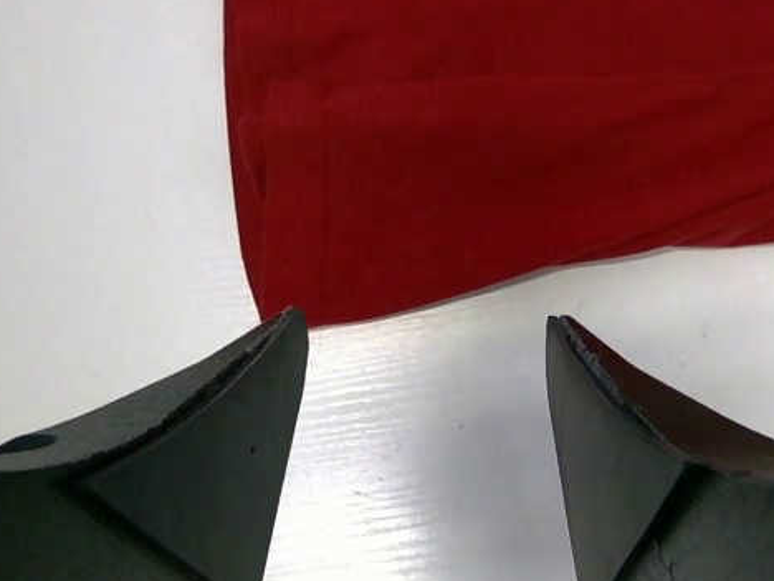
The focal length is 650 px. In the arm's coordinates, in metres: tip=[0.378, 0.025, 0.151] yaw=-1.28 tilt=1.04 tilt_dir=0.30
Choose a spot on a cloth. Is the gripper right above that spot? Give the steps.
Cloth: at (493, 83)
Where the gripper would land: (441, 337)
Error right in the picture ≈ 0.022 m
Error up in the picture ≈ 0.112 m
Picture right, in the arm's axes = (cos(yaw), sin(yaw)) = (cos(-1.28), sin(-1.28)) = (0.287, -0.958)
Picture up, in the arm's axes = (-sin(yaw), cos(yaw)) = (0.958, 0.287)
Move = error right × picture right + error up × picture up = 0.022 × (0.287, -0.958) + 0.112 × (0.958, 0.287) = (0.114, 0.011) m
Goal = tip + move = (0.378, 0.025) + (0.114, 0.011) = (0.492, 0.036) m
Distance to move = √(0.114² + 0.011²) = 0.115 m
Lined up (within 0.02 m)? 0.115 ≥ 0.02, so no
